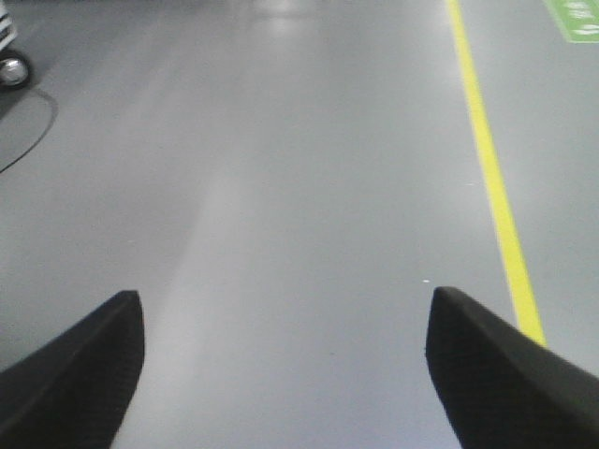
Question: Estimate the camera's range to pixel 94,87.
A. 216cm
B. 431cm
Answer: A

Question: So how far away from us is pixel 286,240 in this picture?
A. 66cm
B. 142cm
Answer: B

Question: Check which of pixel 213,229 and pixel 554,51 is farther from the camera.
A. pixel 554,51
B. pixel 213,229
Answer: A

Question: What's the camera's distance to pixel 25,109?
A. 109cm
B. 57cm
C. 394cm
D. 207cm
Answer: D

